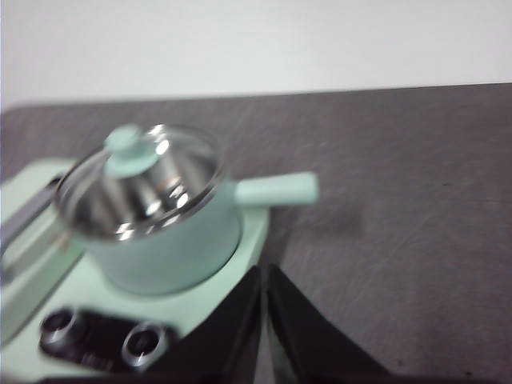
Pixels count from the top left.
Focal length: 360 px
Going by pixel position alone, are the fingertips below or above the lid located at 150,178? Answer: Below.
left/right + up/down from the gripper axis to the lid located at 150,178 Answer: Left 10.5 cm / down 3.9 cm.
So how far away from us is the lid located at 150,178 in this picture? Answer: 33.6 cm.
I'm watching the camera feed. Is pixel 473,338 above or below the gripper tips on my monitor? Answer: Below.
